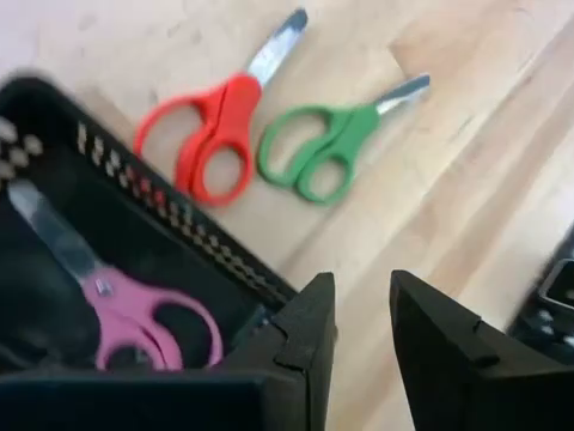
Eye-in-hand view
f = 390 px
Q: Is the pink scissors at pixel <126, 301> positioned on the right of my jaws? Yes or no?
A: no
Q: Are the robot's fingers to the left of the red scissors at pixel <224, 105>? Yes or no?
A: no
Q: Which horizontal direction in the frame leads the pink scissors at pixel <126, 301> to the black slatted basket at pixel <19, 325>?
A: left
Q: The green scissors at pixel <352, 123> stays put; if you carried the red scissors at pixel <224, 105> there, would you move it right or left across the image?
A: right
